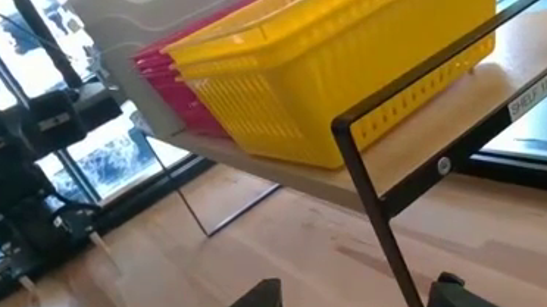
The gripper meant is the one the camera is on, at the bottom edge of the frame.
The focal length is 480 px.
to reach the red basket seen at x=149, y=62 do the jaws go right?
Nope
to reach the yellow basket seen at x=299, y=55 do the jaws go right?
Nope
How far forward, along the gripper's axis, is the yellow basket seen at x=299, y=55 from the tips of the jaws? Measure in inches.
4.1
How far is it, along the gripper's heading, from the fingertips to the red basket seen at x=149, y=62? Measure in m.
0.256
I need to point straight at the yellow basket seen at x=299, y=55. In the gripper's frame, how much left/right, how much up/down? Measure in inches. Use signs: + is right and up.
[-0.6, 1.9]
